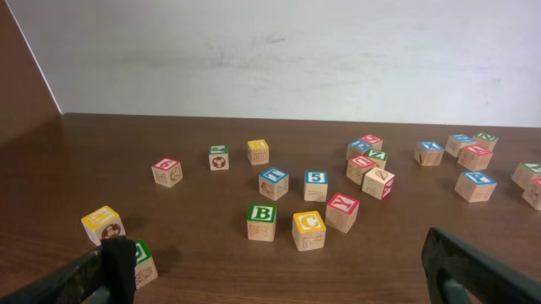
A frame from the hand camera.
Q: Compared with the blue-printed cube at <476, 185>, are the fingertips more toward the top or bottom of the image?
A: bottom
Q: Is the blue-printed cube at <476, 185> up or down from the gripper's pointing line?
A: down
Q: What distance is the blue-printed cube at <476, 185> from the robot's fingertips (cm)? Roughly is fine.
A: 39
